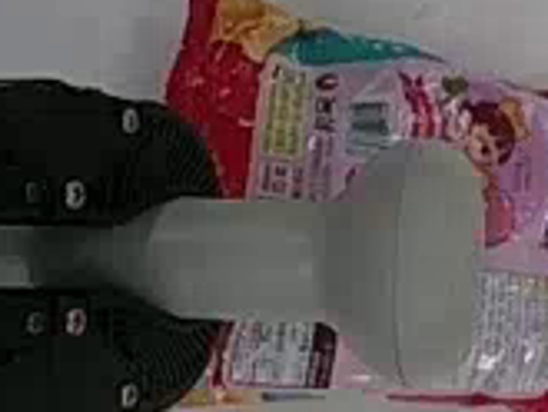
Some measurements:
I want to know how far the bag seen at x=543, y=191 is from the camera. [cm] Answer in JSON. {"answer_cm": 30.6}
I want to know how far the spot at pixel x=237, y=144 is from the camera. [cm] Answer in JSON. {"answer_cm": 29.8}
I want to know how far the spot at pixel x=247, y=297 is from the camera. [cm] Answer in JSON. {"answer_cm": 20.2}
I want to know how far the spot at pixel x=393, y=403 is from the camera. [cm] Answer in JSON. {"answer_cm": 34.1}
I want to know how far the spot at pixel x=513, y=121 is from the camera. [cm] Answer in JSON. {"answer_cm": 30.8}
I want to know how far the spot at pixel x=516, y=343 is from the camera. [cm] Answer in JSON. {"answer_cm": 30.0}
